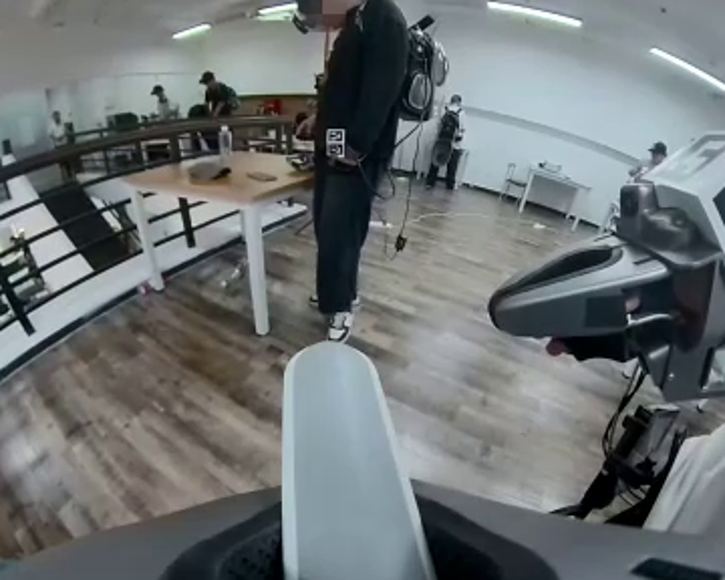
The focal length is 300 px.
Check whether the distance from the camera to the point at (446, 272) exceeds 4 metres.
no
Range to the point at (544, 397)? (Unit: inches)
55.6 inches
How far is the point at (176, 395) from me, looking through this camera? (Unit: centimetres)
116.6 centimetres
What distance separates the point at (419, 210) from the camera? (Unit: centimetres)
402.1 centimetres
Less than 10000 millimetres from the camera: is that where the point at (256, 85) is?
yes
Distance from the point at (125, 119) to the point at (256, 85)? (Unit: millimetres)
3463 millimetres
